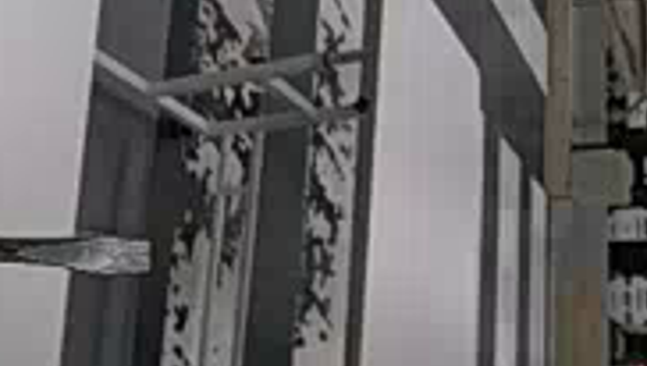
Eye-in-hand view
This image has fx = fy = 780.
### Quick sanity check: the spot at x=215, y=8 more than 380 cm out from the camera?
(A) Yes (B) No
B

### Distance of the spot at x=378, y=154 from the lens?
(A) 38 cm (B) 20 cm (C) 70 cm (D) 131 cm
D

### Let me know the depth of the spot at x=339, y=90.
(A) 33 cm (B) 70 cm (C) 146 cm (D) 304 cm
D

